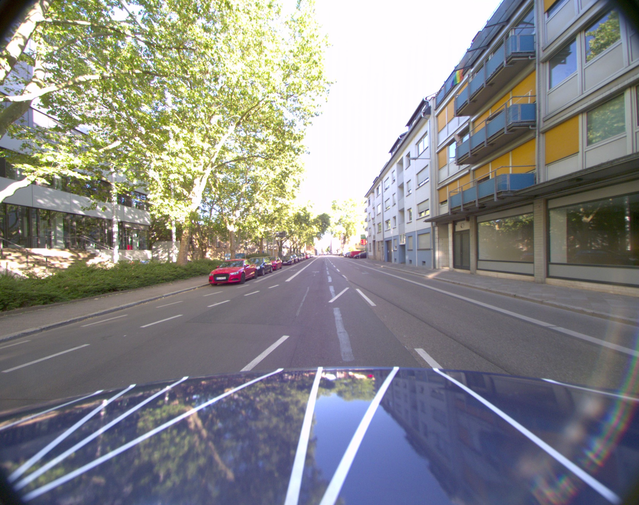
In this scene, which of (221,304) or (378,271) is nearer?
(221,304)

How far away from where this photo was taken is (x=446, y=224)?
1605cm

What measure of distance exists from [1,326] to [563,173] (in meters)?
17.8

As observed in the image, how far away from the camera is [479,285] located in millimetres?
10184

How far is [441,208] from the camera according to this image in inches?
656

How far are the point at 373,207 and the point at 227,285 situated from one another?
106 feet

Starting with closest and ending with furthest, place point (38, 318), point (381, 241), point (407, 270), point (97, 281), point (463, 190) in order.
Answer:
point (38, 318) < point (97, 281) < point (463, 190) < point (407, 270) < point (381, 241)

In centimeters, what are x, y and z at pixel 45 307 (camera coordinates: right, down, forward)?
(-867, 164, 709)

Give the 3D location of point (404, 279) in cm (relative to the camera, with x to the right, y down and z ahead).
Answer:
(519, 148, 1393)

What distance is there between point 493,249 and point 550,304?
7.14 meters

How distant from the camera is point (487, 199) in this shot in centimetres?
996

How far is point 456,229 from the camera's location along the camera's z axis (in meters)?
14.7

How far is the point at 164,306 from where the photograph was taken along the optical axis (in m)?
8.15

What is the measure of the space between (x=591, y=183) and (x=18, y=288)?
17648 mm

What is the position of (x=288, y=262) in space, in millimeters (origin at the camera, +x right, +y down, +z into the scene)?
(-4559, 1049, 31195)

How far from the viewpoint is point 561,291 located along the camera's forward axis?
26.6 feet

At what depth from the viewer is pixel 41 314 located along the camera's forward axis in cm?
679

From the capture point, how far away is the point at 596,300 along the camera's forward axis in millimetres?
6718

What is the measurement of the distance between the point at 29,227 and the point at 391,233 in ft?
110

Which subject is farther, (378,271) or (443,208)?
(378,271)

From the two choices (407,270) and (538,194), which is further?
(407,270)

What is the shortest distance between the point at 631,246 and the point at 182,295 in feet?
89.2

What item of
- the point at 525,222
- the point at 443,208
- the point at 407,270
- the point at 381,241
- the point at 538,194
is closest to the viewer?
the point at 538,194
